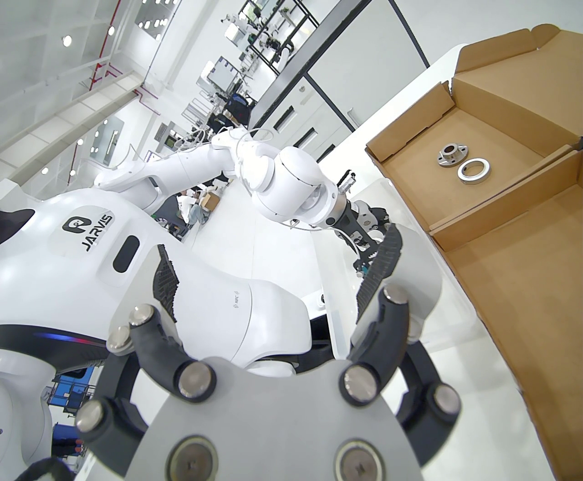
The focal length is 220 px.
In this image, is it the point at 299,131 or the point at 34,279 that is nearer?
the point at 34,279

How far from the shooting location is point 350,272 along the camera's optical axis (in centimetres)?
50.5

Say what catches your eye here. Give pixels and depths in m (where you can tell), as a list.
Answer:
- flanged hub (451, 154): 0.416 m
- silver ring (473, 169)

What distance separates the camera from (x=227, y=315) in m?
0.44

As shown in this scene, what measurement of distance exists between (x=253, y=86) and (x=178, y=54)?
2056 mm

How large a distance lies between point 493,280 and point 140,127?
22.620 feet

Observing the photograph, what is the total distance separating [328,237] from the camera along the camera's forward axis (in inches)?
21.87

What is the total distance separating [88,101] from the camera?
442.9cm

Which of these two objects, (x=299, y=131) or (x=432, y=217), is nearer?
(x=432, y=217)

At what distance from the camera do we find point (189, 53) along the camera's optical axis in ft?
14.80

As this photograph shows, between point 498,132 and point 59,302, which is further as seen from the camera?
point 498,132

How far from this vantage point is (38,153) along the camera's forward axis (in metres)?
3.67

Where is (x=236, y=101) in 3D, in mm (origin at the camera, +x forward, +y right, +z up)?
(3366, -674, 2049)

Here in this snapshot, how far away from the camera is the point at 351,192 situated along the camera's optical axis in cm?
63.5

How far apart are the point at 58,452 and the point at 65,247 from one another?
188.18 inches

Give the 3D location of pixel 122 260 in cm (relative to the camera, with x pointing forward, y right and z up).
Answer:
(33.2, -23.9, -4.2)

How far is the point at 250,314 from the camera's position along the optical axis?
470 mm

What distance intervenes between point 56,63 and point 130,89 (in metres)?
1.43
